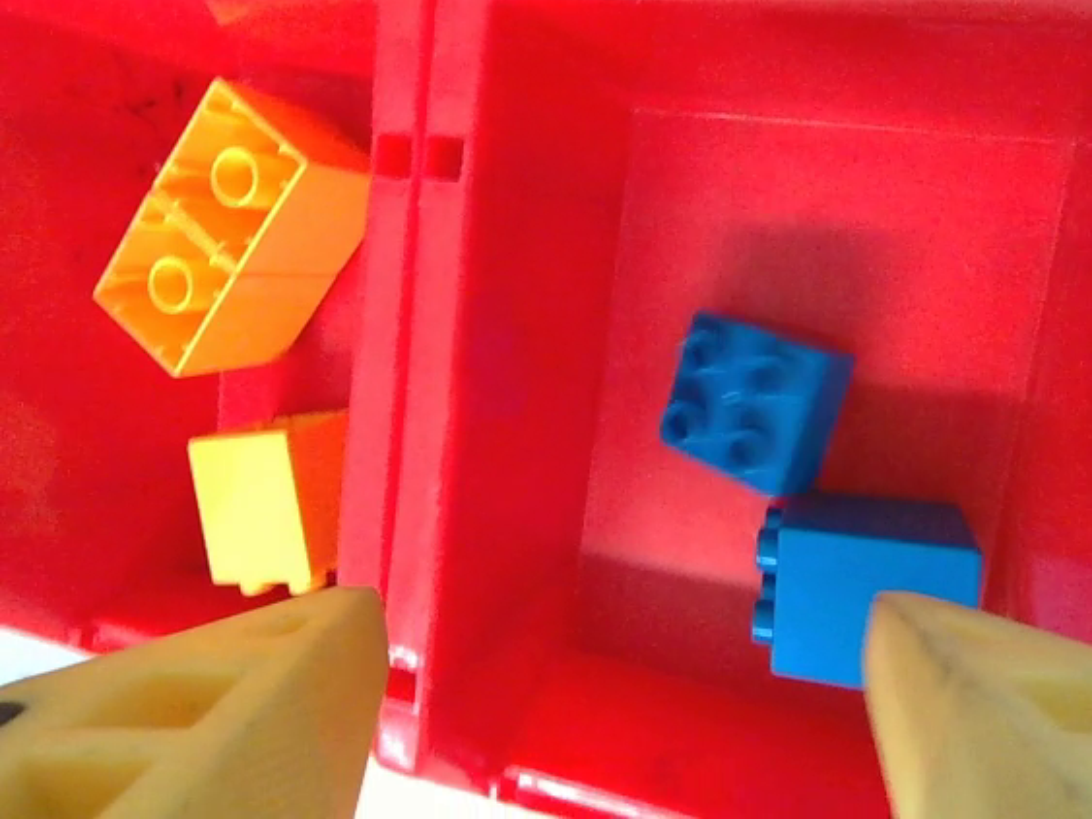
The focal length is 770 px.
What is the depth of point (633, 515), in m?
0.196
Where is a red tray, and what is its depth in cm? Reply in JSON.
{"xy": [937, 160], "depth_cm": 16.6}
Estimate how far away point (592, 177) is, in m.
0.167
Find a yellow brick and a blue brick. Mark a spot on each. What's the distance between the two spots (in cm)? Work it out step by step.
Yellow brick: pixel (264, 480), depth: about 19.2 cm
Blue brick: pixel (757, 402), depth: about 16.1 cm
Gap across the image: about 12.1 cm
Depth gap = 19.2 - 16.1 = 3.1 cm
Distance = sqrt(gap across the image^2 + depth gap^2) = sqrt(12.1^2 + 3.1^2) = 12.5 cm
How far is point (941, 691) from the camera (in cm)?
7.4
